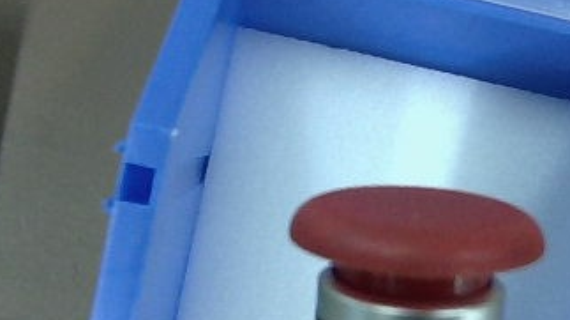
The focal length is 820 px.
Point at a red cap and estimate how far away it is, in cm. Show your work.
Pixel: (422, 248)
Opposite edges: (294, 240), (543, 254)
Apparent span = sqrt((543 - 294)**2 + (254 - 240)**2) = 249 px
Real span ~ 4.2 cm
Distance from the camera = focal length * real span / apparent span = 820 * 4.2 / 249 = 13.8 cm
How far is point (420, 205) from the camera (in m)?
0.144
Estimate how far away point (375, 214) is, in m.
0.138
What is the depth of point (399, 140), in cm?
33.5
